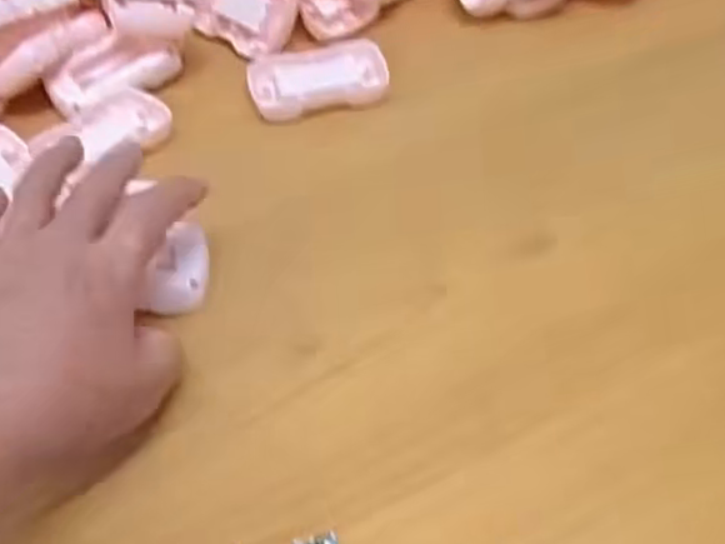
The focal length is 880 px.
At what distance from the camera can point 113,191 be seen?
1.313 ft

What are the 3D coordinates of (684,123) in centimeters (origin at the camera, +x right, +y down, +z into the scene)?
(19.6, -9.1, 54.4)

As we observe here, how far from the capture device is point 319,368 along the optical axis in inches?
16.77

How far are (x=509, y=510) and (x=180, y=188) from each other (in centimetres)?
20.6

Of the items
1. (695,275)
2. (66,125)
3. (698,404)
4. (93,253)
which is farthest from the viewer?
(66,125)

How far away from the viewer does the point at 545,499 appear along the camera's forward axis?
37.6cm

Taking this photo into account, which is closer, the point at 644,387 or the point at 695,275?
the point at 644,387

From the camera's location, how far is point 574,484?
14.95 inches

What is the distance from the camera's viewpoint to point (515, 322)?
436mm

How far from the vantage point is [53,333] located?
0.330 m

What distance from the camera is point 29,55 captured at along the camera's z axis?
1.776 ft

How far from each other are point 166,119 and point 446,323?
24.2 cm

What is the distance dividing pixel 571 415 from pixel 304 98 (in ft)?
0.897

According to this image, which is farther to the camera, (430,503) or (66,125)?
(66,125)

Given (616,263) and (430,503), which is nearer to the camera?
(430,503)

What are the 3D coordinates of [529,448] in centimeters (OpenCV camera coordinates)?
(7.3, 7.7, 39.1)

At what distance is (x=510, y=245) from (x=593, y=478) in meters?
0.138

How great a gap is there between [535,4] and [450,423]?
348 mm

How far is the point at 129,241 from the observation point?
37.4cm

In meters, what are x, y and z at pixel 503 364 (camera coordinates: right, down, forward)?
(0.066, 0.043, 0.419)

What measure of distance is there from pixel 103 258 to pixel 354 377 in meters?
0.132

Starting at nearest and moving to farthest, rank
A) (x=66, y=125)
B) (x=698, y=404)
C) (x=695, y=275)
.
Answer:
1. (x=698, y=404)
2. (x=695, y=275)
3. (x=66, y=125)

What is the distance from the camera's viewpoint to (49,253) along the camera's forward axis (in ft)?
1.207
